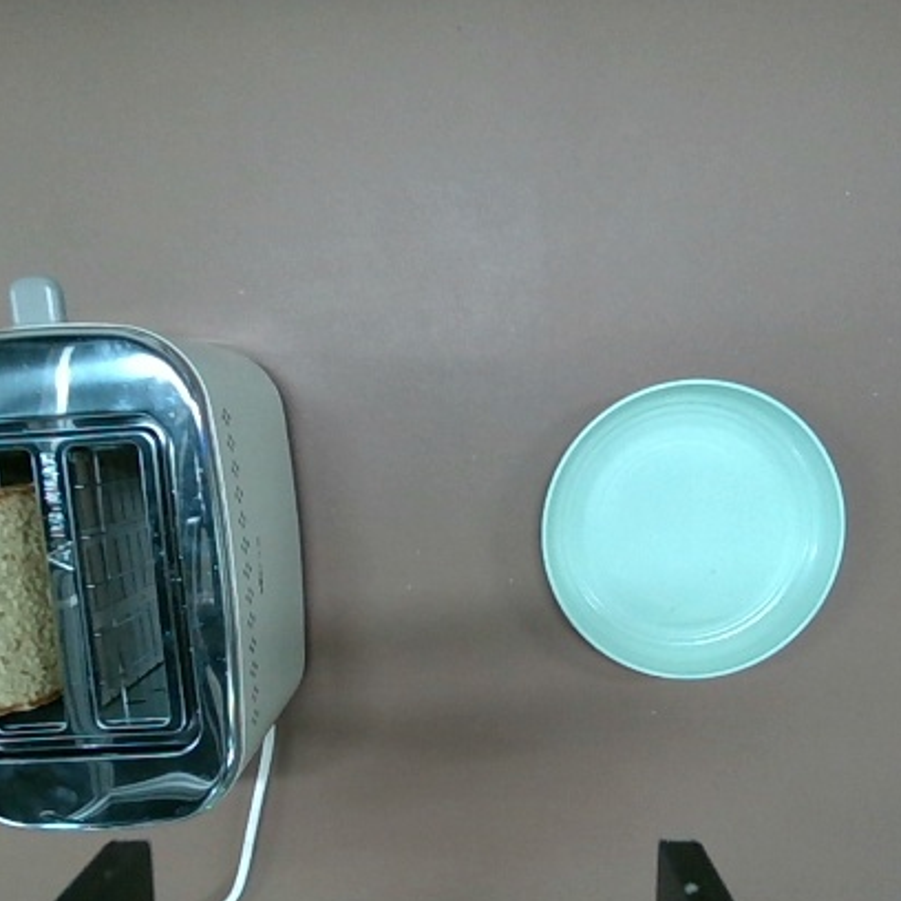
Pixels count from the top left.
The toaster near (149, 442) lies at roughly 16 in from the camera.
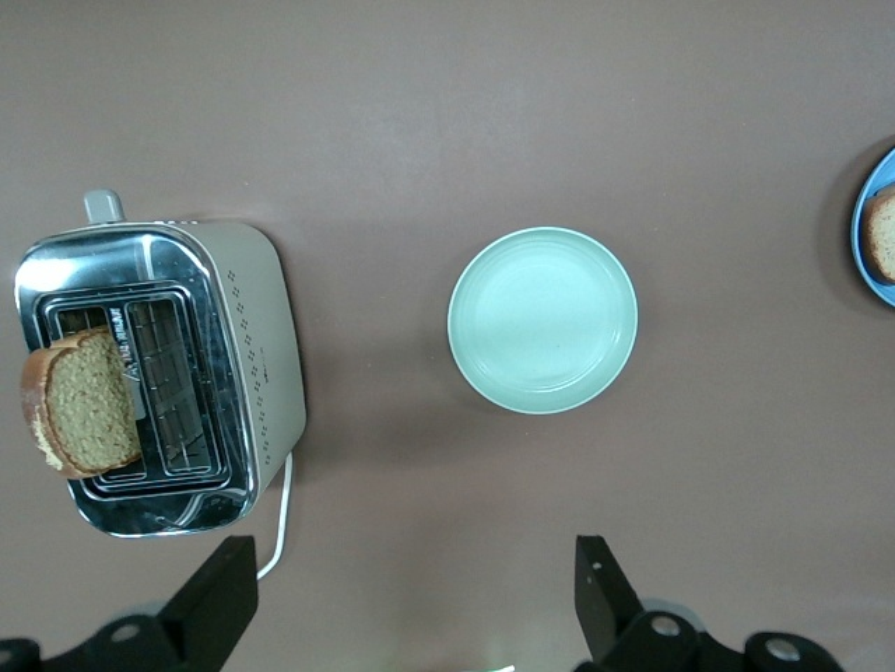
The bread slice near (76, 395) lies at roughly 15 in from the camera.
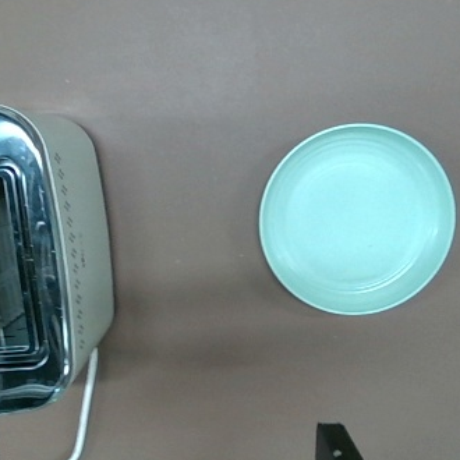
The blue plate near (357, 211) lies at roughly 23 in from the camera.
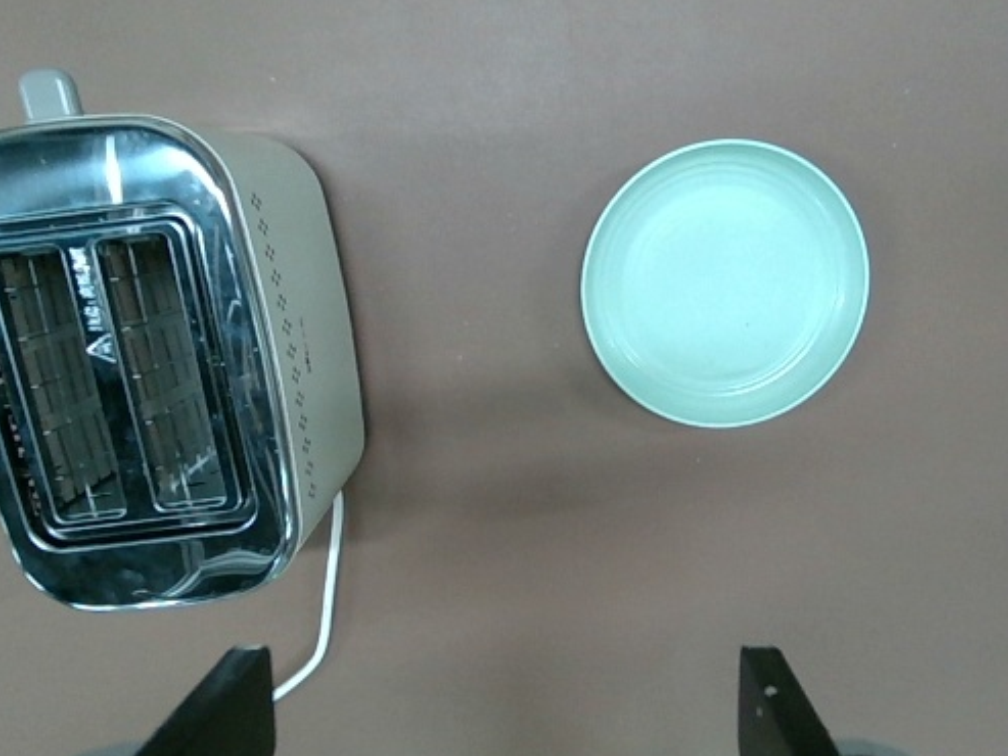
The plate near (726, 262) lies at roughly 22 in from the camera.
